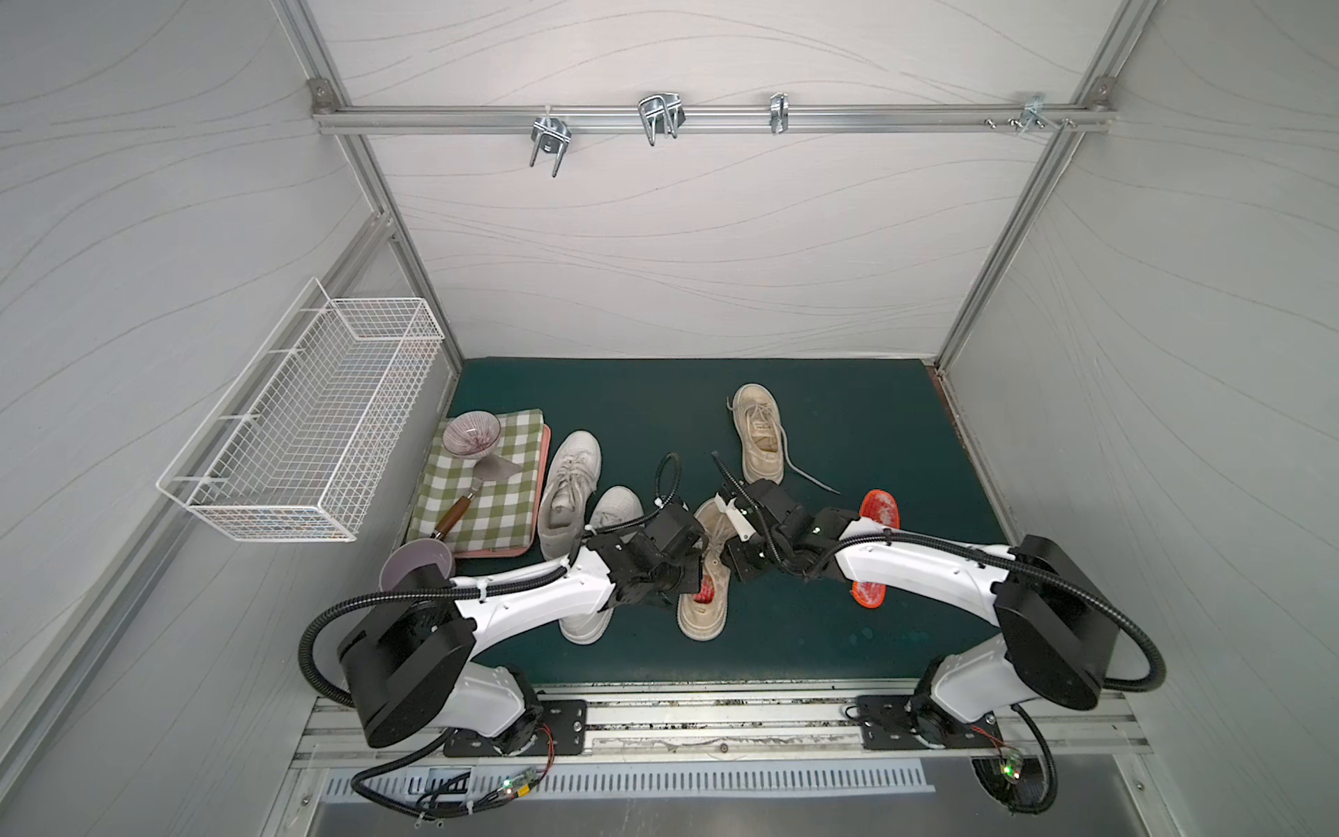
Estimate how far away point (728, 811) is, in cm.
69.8
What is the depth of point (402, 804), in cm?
68.5
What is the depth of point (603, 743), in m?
0.743
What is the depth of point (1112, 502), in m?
0.788
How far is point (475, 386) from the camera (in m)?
1.186
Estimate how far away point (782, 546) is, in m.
0.661
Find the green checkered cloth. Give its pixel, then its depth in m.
(503, 513), 0.976 m
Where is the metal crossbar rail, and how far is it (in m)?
(326, 118), 0.780 m
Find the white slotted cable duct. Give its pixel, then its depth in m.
(421, 787), 0.713 m
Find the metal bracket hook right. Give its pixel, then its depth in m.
(1033, 110), 0.775 m
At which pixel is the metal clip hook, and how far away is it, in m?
(779, 118), 0.790 m
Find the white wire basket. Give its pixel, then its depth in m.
(293, 450), 0.688 m
